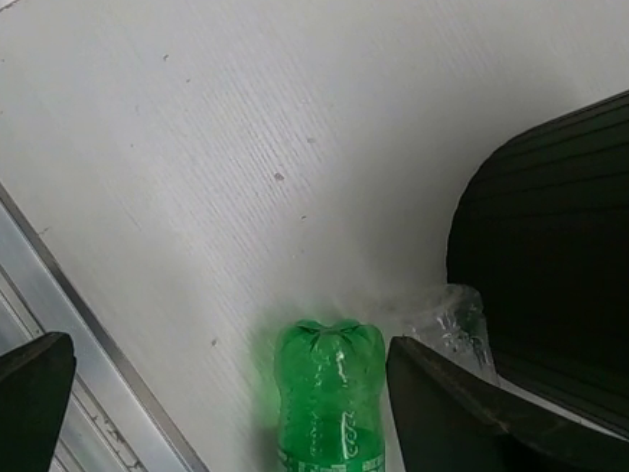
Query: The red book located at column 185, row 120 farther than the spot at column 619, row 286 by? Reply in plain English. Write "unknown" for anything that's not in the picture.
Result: unknown
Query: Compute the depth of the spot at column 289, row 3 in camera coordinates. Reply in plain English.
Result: About 34.0 cm from the camera.
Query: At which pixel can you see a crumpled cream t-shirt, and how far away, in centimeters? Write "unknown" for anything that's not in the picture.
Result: unknown
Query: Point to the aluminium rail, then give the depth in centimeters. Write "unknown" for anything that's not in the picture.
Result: column 13, row 293, 29.3 cm
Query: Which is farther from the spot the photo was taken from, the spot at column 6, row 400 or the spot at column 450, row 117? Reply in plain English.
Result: The spot at column 450, row 117 is farther.
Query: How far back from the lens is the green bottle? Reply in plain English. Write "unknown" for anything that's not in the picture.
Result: Looks like 28.5 cm.
